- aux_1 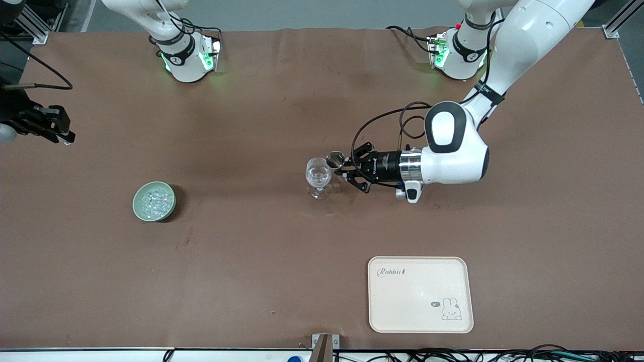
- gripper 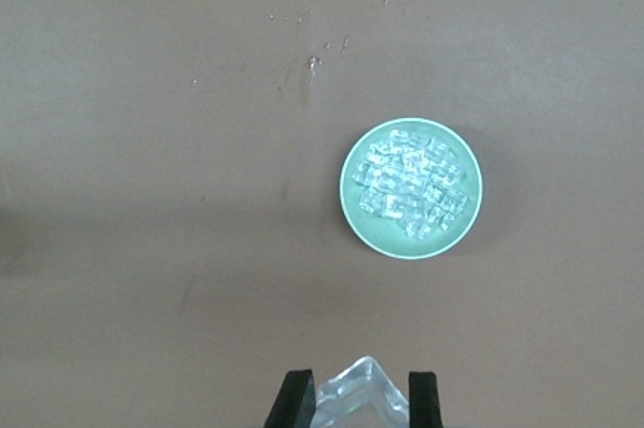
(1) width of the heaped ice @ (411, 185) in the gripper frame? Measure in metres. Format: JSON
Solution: {"value_m": 0.109}
